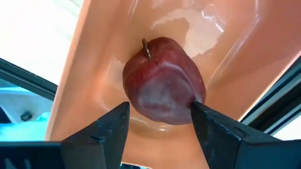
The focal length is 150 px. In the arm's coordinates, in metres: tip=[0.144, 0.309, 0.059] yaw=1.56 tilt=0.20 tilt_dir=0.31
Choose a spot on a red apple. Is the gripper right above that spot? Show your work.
Red apple: pixel (164, 80)
Going straight down, the gripper lands at: (162, 105)
Error right in the picture: about 0.000 m
Error up in the picture: about 0.018 m
Picture right, in the arm's axes = (cos(yaw), sin(yaw)) = (cos(1.56), sin(1.56)) = (0.011, 1.000)
Picture up, in the arm's axes = (-sin(yaw), cos(yaw)) = (-1.000, 0.011)
Move = error right * picture right + error up * picture up = 0.000 * (0.011, 1.000) + 0.018 * (-1.000, 0.011) = (-0.018, 0.000) m
Goal = tip + move = (0.144, 0.309) + (-0.018, 0.000) = (0.126, 0.309) m
Length of the move = sqrt((-0.018)^2 + 0.000^2) = 0.018 m
Lined up (within 0.02 m)? 0.018 < 0.02, so yes
